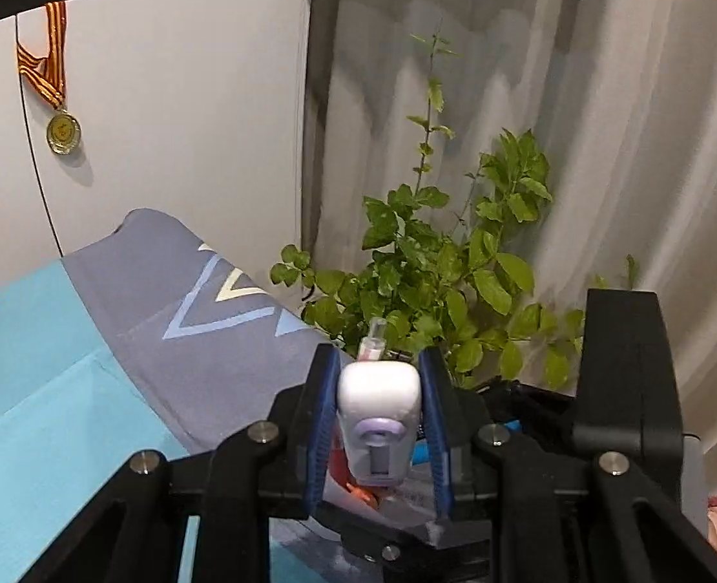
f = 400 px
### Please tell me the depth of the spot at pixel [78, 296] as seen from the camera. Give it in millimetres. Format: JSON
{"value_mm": 342}

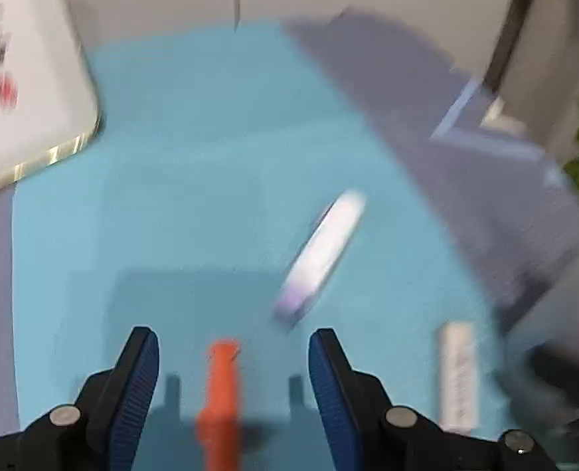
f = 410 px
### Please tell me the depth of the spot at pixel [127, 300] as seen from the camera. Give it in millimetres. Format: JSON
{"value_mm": 188}

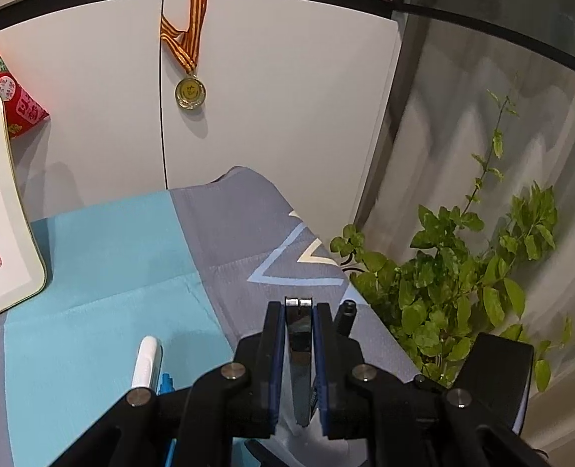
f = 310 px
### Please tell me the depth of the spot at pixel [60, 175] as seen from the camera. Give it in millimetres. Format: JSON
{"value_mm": 491}

